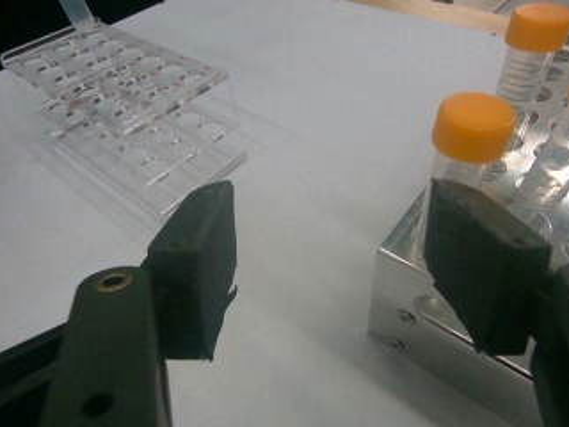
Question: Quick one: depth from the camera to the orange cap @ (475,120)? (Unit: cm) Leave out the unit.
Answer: 10.4

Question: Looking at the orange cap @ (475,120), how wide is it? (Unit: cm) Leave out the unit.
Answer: 2.0

